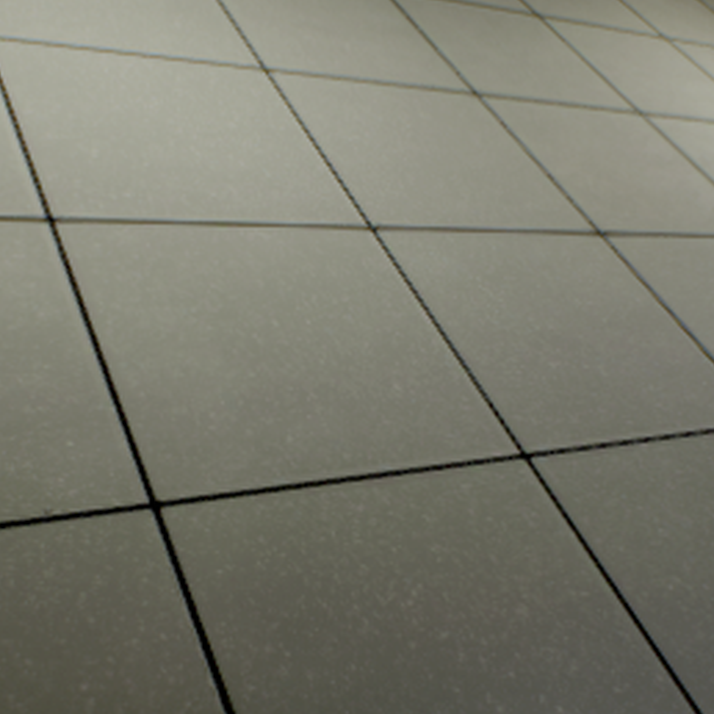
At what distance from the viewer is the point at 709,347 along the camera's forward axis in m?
1.54

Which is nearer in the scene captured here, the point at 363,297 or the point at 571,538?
the point at 571,538

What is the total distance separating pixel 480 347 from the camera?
1.32m

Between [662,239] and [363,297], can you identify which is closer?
[363,297]

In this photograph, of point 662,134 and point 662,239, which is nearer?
point 662,239

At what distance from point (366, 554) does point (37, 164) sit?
0.77m

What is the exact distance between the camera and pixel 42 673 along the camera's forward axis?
74 cm

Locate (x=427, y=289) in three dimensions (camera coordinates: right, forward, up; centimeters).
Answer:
(11, 139, 9)

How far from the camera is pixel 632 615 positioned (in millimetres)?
1002

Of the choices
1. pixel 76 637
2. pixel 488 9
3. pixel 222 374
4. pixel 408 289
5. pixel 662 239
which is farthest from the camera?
pixel 488 9

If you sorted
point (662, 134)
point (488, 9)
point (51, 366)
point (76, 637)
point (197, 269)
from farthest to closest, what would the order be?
point (488, 9)
point (662, 134)
point (197, 269)
point (51, 366)
point (76, 637)

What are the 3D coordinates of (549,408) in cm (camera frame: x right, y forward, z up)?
(27, 126, -8)

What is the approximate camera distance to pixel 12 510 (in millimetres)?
857

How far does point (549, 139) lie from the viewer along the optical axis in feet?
6.52

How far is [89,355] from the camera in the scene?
3.47ft

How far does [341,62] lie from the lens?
6.36 feet

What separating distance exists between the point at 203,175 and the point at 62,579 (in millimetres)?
790

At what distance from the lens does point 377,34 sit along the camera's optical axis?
2.12 meters

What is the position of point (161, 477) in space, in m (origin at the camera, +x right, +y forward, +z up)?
(-0.21, 0.95, -0.13)

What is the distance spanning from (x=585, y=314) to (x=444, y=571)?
0.66 m

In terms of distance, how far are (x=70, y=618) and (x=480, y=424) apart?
1.97 feet

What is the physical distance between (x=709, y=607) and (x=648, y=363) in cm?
48

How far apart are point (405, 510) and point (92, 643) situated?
39 centimetres
